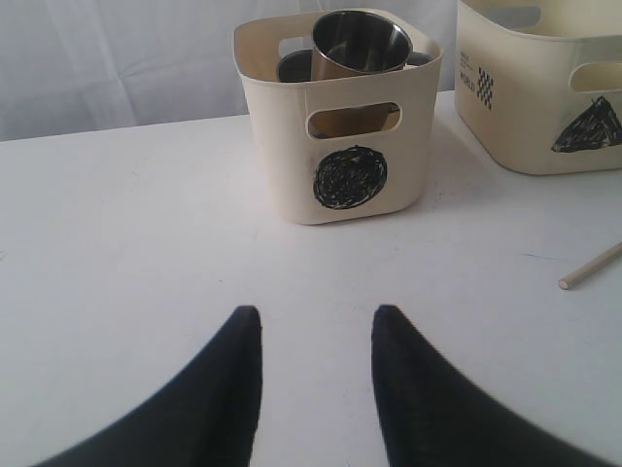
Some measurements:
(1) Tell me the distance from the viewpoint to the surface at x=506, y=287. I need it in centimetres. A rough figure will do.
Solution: 37 centimeters
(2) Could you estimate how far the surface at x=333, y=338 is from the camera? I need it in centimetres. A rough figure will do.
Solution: 34 centimeters
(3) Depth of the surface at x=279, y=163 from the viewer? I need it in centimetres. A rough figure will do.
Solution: 42 centimeters
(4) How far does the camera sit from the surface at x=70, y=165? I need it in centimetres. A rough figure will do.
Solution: 61 centimeters
